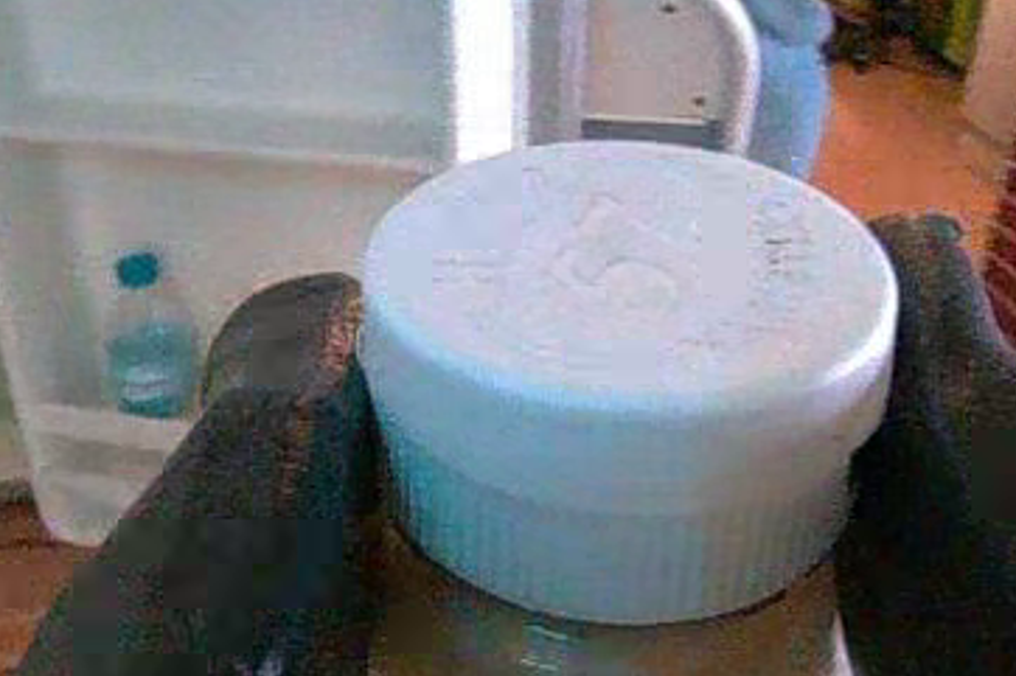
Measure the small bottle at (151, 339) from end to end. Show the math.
True span ≈ 12.0 cm
Edge pixels: (151, 253), (151, 416)
Span in pixels = 416 − 253 = 163 px
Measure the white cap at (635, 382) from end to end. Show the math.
True span ≈ 3.4 cm
Edge pixels: (369, 382), (885, 382)
Span in pixels = 885 − 369 = 516 px
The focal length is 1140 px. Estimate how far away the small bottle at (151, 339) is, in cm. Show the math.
Depth = focal length × true span ÷ span in pixels = 1140 × 12.0 ÷ 163 = 83.9 cm
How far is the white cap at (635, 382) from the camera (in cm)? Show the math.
Depth = focal length × true span ÷ span in pixels = 1140 × 3.4 ÷ 516 = 7.5 cm
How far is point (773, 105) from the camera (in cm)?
89.2
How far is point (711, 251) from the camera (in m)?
0.081
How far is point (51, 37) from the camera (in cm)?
74.2
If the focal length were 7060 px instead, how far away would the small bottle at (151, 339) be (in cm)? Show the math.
Depth = focal length × true span ÷ span in pixels = 7060 × 12.0 ÷ 163 = 519.8 cm
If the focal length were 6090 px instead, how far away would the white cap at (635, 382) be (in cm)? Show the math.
Depth = focal length × true span ÷ span in pixels = 6090 × 3.4 ÷ 516 = 40.1 cm
